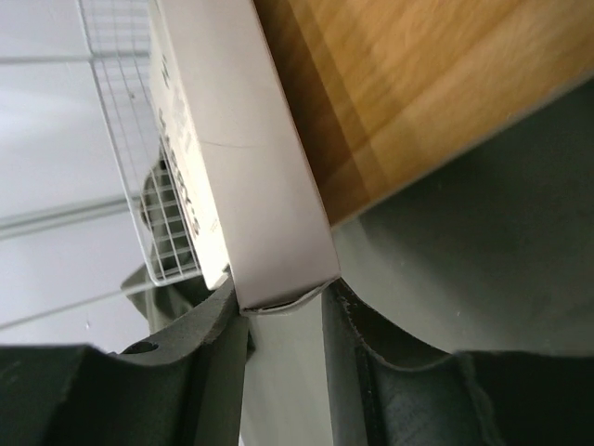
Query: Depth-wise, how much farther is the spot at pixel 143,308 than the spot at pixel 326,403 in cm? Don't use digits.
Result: Twenty centimetres.
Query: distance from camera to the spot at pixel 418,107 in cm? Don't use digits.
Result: Ten centimetres.
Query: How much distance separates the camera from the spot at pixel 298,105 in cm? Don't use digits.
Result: Sixteen centimetres.
